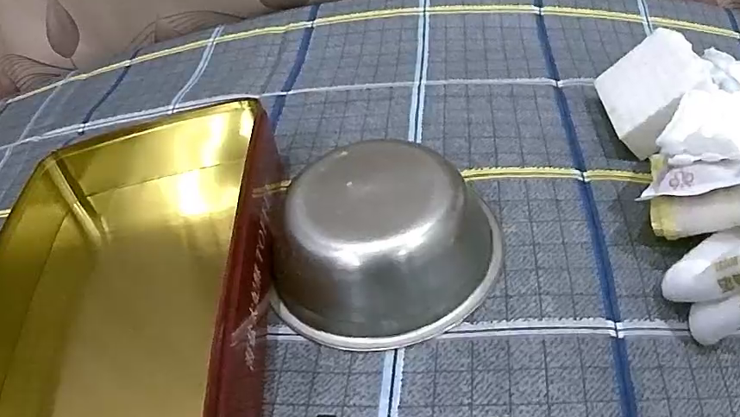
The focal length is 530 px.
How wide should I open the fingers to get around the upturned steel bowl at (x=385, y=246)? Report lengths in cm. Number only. 12
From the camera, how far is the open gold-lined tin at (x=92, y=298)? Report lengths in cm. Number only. 28
